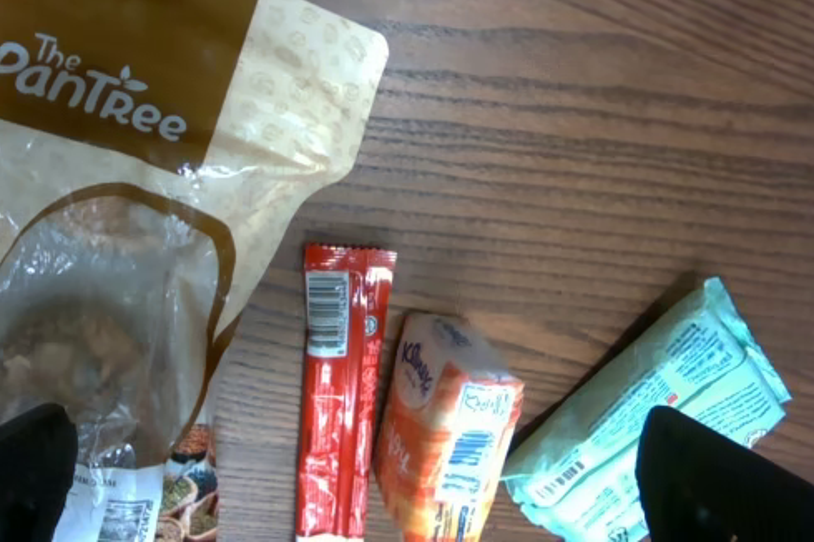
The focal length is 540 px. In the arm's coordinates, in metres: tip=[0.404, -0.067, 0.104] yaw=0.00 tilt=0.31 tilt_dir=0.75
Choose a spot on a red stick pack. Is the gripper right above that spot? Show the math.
Red stick pack: at (346, 273)
Where the gripper would land: (279, 264)
Offset right in the image ~ 0.023 m
Offset up in the image ~ -0.002 m
Image right, in the arm's axes = (cos(yaw), sin(yaw)) = (cos(0.00), sin(0.00)) = (1.000, 0.000)
Image up, in the arm's axes = (-sin(yaw), cos(yaw)) = (0.000, 1.000)
Move = offset right * image right + offset up * image up = 0.023 * (1.000, 0.000) + (-0.002) * (0.000, 1.000) = (0.023, -0.002) m
New position = tip + move = (0.404, -0.067) + (0.023, -0.002) = (0.427, -0.069) m
Length of the move = sqrt(0.023**2 + (-0.002)**2) = 0.023 m
Lined up (within 0.02 m)? 0.023 >= 0.02, so no
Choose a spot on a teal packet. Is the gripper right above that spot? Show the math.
Teal packet: at (693, 368)
Where the gripper would land: (279, 264)
Offset right in the image ~ 0.169 m
Offset up in the image ~ -0.047 m
Image right, in the arm's axes = (cos(yaw), sin(yaw)) = (cos(0.00), sin(0.00)) = (1.000, 0.000)
Image up, in the arm's axes = (-sin(yaw), cos(yaw)) = (0.000, 1.000)
Move = offset right * image right + offset up * image up = 0.169 * (1.000, 0.000) + (-0.047) * (0.000, 1.000) = (0.169, -0.047) m
New position = tip + move = (0.404, -0.067) + (0.169, -0.047) = (0.573, -0.114) m
Length of the move = sqrt(0.169**2 + (-0.047)**2) = 0.175 m
Lined up (within 0.02 m)? 0.175 >= 0.02, so no
